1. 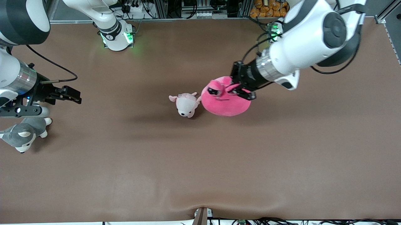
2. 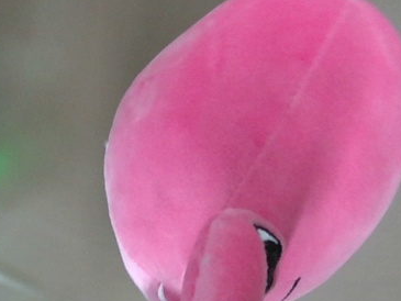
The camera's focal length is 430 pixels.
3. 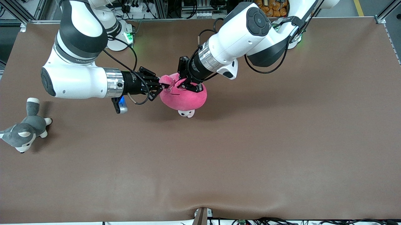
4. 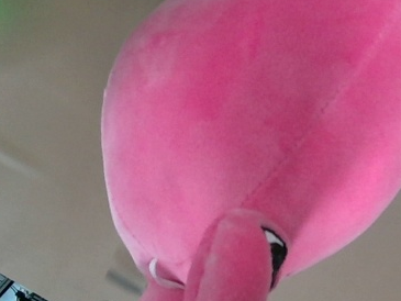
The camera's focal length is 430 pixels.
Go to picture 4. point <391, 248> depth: 0.595 m
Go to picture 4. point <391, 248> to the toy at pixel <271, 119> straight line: 0.546 m
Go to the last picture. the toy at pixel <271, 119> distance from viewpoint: 0.141 m
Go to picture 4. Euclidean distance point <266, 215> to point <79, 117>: 0.594 m
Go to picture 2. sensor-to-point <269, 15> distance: 0.170 m
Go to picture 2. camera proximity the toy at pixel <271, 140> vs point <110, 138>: the toy at pixel <271, 140>
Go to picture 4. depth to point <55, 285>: 1.140 m
